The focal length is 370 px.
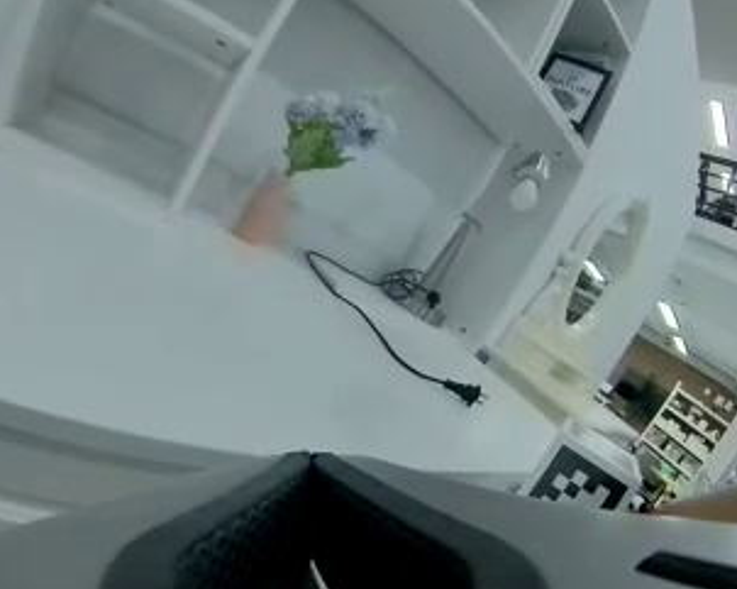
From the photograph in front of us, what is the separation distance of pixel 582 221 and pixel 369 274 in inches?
35.83

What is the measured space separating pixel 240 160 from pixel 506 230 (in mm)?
632

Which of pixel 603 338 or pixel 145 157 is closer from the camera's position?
pixel 145 157

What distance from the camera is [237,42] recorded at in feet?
1.208

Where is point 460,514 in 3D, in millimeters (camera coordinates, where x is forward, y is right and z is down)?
(76, 21, 48)

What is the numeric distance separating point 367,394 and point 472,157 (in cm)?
78.9

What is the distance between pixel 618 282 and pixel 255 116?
1.704 meters

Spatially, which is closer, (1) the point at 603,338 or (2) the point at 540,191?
(2) the point at 540,191

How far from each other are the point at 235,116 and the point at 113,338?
1.851 feet

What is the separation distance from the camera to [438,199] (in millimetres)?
928

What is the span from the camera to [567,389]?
139.1 cm

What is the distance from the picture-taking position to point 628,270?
5.140 feet

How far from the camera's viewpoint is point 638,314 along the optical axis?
1.944 m

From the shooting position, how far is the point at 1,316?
129 millimetres

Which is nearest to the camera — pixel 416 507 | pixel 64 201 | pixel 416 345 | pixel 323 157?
pixel 416 507

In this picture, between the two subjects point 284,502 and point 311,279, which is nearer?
point 284,502

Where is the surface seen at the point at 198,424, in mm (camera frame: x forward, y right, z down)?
(168, -83, 67)

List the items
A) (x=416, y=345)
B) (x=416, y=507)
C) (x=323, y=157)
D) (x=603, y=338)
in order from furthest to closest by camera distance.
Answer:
(x=603, y=338), (x=416, y=345), (x=323, y=157), (x=416, y=507)

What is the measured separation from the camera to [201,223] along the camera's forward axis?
0.529 meters

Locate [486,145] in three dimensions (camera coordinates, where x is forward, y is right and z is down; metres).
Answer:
(0.926, 0.320, -0.387)

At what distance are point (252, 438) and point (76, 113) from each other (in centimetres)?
63.2

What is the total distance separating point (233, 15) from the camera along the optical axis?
1.678 feet

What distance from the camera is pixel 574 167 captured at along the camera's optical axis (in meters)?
0.789
